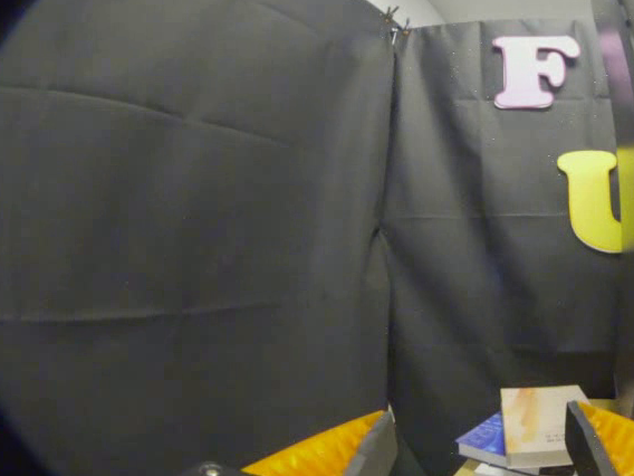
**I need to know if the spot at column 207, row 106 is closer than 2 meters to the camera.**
yes

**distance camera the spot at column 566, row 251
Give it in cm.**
About 75.1 centimeters.

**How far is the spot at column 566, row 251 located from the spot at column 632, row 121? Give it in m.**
They're about 0.538 meters apart.

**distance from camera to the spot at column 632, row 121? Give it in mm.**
Roughly 322 millimeters from the viewpoint.

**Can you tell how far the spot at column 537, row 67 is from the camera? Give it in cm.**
Looks like 86.8 centimeters.

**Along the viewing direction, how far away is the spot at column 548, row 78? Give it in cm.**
Close to 83.8 centimeters.

